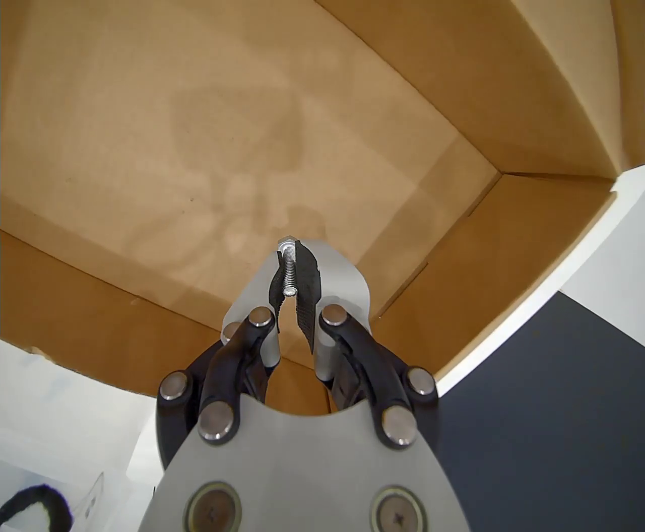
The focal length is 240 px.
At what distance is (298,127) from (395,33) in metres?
0.062

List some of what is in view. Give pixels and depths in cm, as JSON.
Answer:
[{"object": "bolt", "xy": [288, 272], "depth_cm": 12.8}]

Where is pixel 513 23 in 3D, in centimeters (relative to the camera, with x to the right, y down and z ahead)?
(6.8, -7.7, 6.8)

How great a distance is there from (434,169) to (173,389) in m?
0.168

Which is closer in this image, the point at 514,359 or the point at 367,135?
the point at 367,135

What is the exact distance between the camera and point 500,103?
0.332ft

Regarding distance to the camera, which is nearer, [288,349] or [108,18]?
[108,18]

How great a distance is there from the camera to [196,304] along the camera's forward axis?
0.568 feet

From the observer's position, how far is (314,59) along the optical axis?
11.9cm

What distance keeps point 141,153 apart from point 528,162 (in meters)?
0.214

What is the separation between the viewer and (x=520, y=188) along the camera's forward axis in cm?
13.3

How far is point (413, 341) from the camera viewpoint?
150 millimetres

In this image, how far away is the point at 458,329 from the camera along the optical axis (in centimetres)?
12.9

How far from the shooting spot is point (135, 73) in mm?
116

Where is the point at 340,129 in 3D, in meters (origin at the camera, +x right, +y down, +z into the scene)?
(0.018, -0.072, 0.133)

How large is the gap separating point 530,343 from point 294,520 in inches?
17.51

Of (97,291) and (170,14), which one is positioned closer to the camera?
(170,14)

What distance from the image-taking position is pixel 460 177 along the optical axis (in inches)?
5.85
